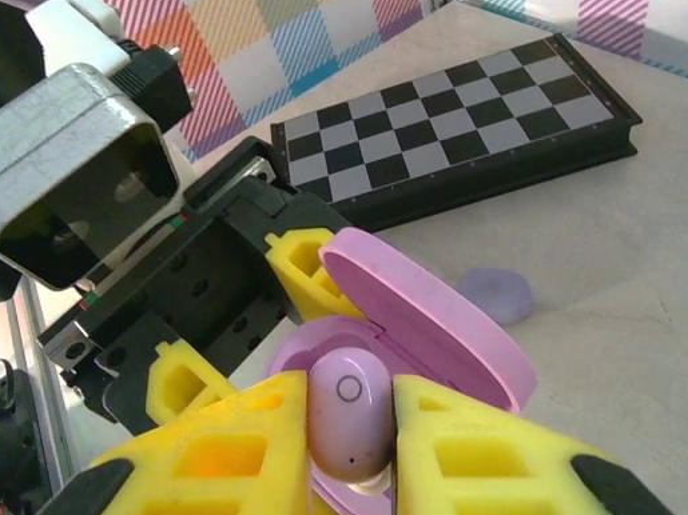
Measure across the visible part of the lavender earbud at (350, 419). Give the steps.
Actual size ≈ 2.2 cm
Edges: (350, 347), (350, 486)
Apparent size = 486 − 347 = 139 px
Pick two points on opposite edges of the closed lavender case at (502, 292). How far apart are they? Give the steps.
Actual size ≈ 5.7 cm
Edges: (472, 269), (530, 315)
Apparent size = √((530 − 472)² + (315 − 269)²) = 74 px
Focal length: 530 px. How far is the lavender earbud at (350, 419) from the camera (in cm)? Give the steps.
Depth = focal length × actual size ÷ apparent size = 530 × 2.2 ÷ 139 = 8.4 cm
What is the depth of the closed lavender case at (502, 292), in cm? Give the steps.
Depth = focal length × actual size ÷ apparent size = 530 × 5.7 ÷ 74 = 40.8 cm
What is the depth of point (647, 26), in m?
0.590
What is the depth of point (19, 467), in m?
0.438
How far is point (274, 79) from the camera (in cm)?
77.5
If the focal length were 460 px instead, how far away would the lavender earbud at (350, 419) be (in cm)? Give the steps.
Depth = focal length × actual size ÷ apparent size = 460 × 2.2 ÷ 139 = 7.3 cm
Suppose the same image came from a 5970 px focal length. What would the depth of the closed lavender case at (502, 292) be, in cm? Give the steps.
Depth = focal length × actual size ÷ apparent size = 5970 × 5.7 ÷ 74 = 459.9 cm
